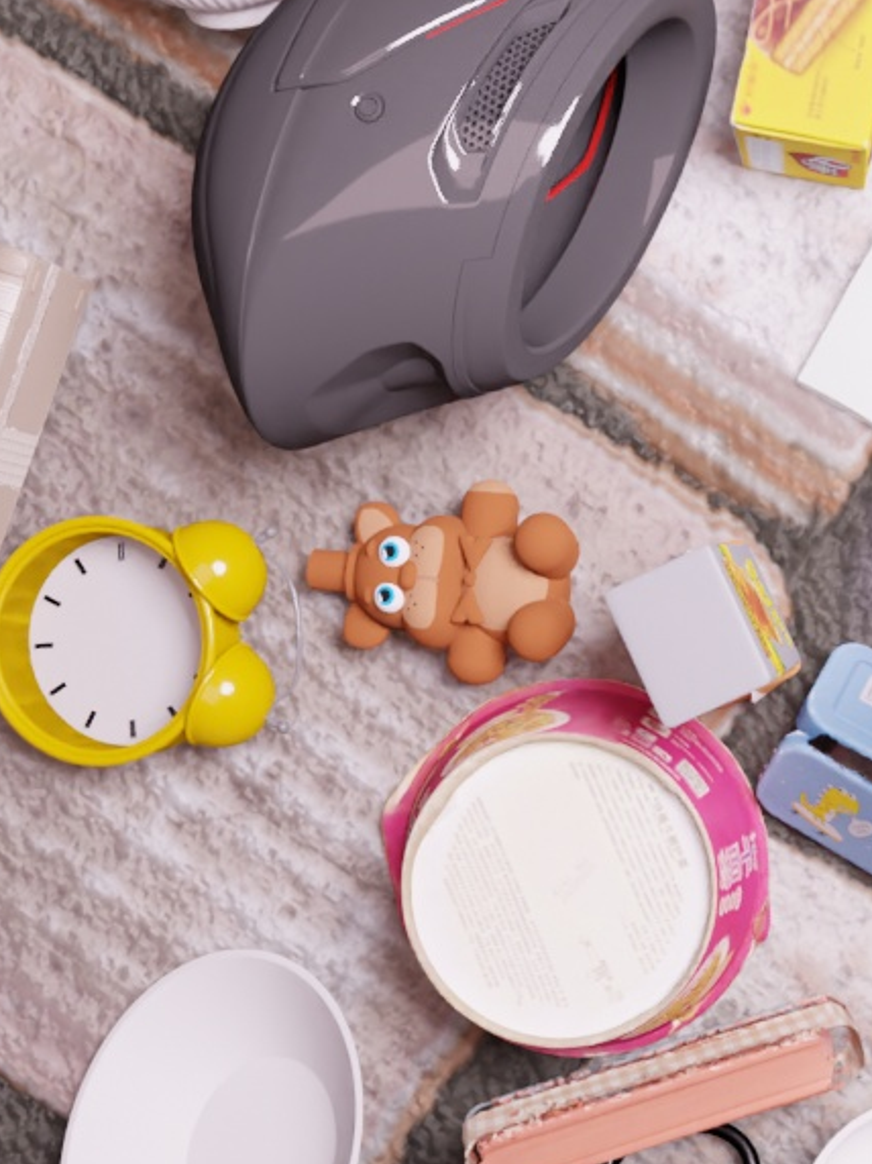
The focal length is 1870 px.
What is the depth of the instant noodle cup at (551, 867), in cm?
83.8
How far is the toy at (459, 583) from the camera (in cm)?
84.9
